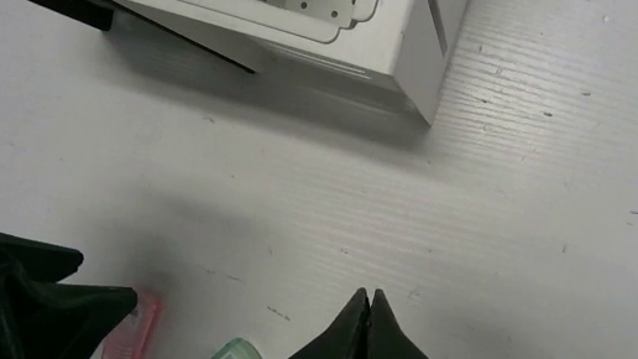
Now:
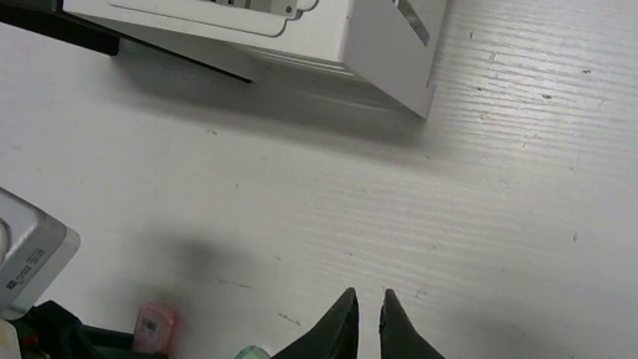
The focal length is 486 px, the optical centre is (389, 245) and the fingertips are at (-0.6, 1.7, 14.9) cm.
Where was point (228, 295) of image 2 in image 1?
[216, 286]
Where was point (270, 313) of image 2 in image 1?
[259, 307]
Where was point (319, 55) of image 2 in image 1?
[368, 65]
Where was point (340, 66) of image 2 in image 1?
[386, 77]
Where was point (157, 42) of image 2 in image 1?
[176, 28]
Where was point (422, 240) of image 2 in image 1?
[418, 243]
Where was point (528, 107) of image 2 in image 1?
[529, 122]
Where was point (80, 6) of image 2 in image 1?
out of view
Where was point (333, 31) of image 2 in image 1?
[385, 44]
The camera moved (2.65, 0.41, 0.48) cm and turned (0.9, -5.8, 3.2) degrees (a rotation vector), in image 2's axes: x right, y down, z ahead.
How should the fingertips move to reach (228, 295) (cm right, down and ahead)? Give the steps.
In image 1: (216, 286)
Lens distortion: small
Corrected for the turn = (216, 286) rotated by (-0.9, 5.8, -3.2) degrees = (272, 300)
Shift in x = 272 − 228 = 44 px
Pixels from centre = 272 − 389 = -117 px
Depth = (focal length × move right − pixels from centre × move ahead) ÷ shift = (486 × 2.65 − (-117) × 0.48) ÷ 44 = (1287.9 − (-56.16)) ÷ 44 = 1344.06 ÷ 44 = 30.5 cm
Right of the camera = (x − centre x) × depth ÷ focal length = (228 − 389) × 30.5 ÷ 486 = -10.1 cm
Down from the camera = (y − centre y) × depth ÷ focal length = (295 − 245) × 30.5 ÷ 486 = 3.1 cm
From the fingertips = (right, down, depth) − fingertips = (-10.1, 3.1, 30.5) − (-0.6, 1.7, 14.9) = (-9.5, 1.4, 15.6) cm
Between the fingers? no
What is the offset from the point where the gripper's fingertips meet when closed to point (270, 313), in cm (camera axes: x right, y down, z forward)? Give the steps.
In image 1: (259, 307)
Lens distortion: small
Corrected for the turn = (259, 307) rotated by (-0.9, 5.8, -3.2) degrees = (314, 319)
Shift in x = 314 − 270 = 44 px
Pixels from centre = 314 − 389 = -75 px
Depth = (focal length × move right − pixels from centre × move ahead) ÷ shift = (486 × 2.65 − (-75) × 0.48) ÷ 44 = (1287.9 − (-36)) ÷ 44 = 1323.9 ÷ 44 = 30.1 cm
Right of the camera = (x − centre x) × depth ÷ focal length = (270 − 389) × 30.1 ÷ 486 = -7.4 cm
Down from the camera = (y − centre y) × depth ÷ focal length = (313 − 245) × 30.1 ÷ 486 = 4.2 cm
From the fingertips = (right, down, depth) − fingertips = (-7.4, 4.2, 30.1) − (-0.6, 1.7, 14.9) = (-6.8, 2.5, 15.2) cm
Between the fingers? no
